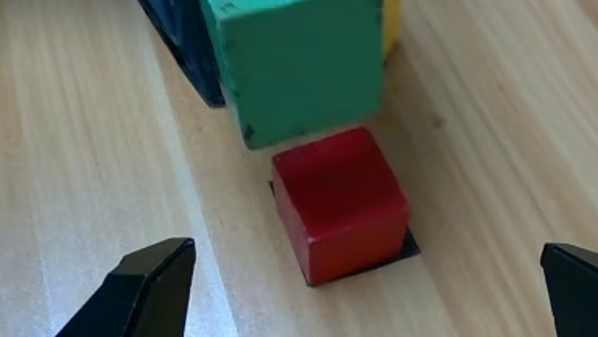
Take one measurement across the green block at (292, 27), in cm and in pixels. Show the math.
Physical span ≈ 4.2 cm
Endpoints: (216, 48), (381, 4)
Span in pixels = √((381 − 216)² + (48 − 4)²) = 171 px
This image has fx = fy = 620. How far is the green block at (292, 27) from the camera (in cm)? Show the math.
Distance = focal length × physical span ÷ span in pixels = 620 × 4.2 ÷ 171 = 15.2 cm
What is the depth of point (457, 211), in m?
0.261
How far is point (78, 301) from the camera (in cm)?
24.0
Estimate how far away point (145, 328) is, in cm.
9.7
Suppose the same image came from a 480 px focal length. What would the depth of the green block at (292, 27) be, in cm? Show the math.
Distance = focal length × physical span ÷ span in pixels = 480 × 4.2 ÷ 171 = 11.8 cm
